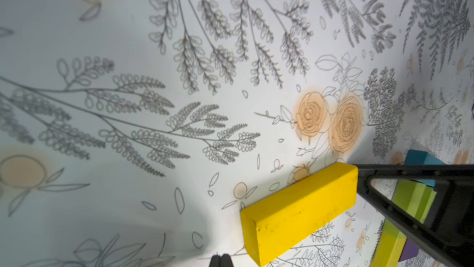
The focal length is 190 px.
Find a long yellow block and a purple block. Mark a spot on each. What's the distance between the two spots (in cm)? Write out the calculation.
Long yellow block: pixel (287, 216), depth: about 10.4 cm
Purple block: pixel (411, 250), depth: about 22.9 cm
Gap across the image: about 21.5 cm
Depth gap = 22.9 - 10.4 = 12.5 cm
Straight-line distance = sqrt(gap across the image^2 + depth gap^2) = sqrt(21.5^2 + 12.5^2) = 24.9 cm
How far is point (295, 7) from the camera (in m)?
0.095
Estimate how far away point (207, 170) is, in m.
0.092
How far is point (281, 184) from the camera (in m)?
0.118
